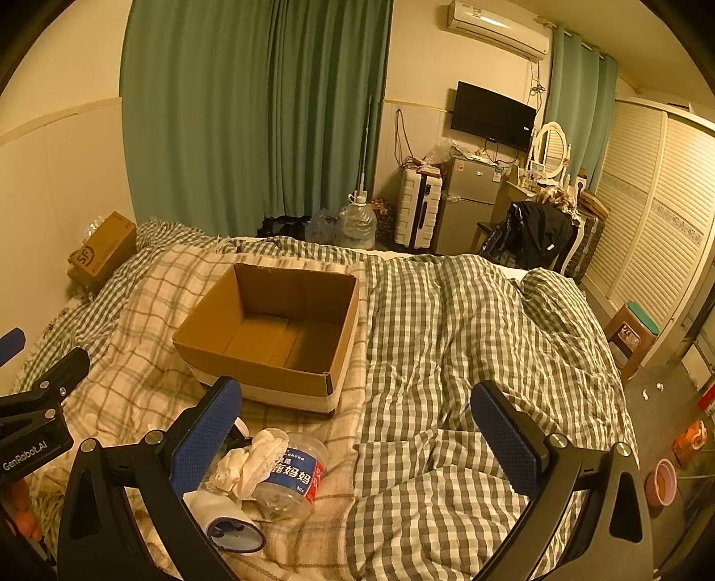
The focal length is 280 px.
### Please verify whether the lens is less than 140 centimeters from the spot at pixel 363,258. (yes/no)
Yes

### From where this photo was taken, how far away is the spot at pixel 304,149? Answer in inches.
77.0 inches

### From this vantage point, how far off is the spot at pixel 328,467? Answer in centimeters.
25.7 centimeters

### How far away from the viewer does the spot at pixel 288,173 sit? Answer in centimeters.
204.8 centimeters

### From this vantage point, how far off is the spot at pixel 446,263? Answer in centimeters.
55.6 centimeters

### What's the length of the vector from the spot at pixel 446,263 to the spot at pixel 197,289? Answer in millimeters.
528 millimeters

